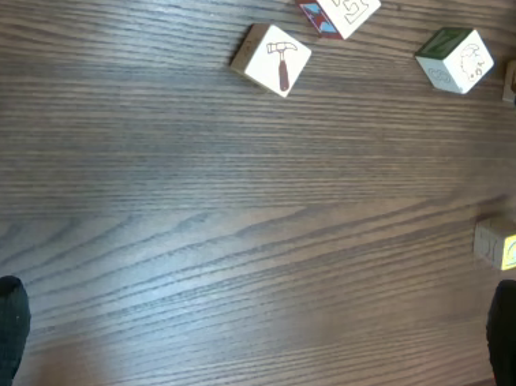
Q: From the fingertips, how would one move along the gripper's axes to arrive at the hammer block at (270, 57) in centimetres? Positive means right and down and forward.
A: (1.0, -0.9, 16.6)
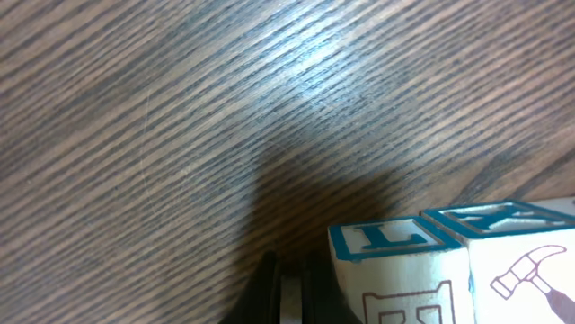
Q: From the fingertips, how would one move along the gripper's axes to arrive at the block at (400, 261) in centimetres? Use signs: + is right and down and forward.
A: (2.7, -2.1, -2.0)
